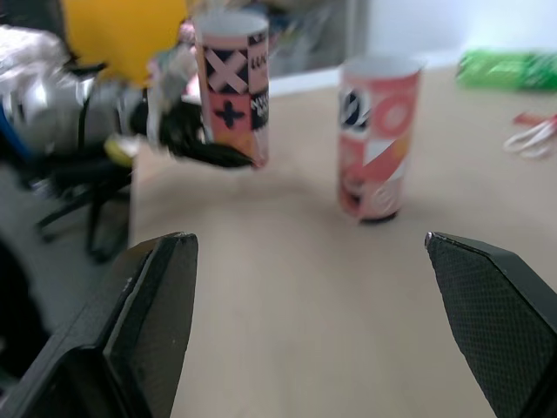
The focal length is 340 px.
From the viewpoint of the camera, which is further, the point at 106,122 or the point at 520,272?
the point at 106,122

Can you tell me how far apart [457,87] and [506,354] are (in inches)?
26.99

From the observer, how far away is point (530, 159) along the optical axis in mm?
415

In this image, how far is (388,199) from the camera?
340 mm

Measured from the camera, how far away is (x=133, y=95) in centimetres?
38.3

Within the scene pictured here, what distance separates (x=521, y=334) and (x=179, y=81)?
0.367 meters

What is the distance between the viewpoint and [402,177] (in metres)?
0.332

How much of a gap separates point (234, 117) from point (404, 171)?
0.593ft

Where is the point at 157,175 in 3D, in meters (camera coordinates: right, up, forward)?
(-0.164, 0.049, 0.445)

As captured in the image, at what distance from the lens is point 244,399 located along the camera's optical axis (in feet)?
0.734

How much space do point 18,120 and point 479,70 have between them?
0.707 meters

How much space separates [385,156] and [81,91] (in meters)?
0.338

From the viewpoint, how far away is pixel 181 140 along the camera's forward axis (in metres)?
0.368

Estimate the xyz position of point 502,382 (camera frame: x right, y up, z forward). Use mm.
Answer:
(44, -34, 68)

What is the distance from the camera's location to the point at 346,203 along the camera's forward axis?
35.8 cm

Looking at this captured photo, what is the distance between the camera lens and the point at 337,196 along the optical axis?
0.384 metres

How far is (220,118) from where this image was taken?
1.166 feet

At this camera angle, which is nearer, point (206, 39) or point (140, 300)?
point (140, 300)

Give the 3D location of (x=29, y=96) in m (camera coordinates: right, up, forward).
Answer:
(-0.271, 0.125, 0.355)

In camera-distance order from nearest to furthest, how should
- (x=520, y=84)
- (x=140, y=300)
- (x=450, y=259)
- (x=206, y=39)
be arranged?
(x=140, y=300)
(x=450, y=259)
(x=206, y=39)
(x=520, y=84)

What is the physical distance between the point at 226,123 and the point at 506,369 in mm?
332

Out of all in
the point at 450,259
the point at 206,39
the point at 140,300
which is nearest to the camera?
the point at 140,300

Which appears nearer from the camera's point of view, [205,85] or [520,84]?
[205,85]
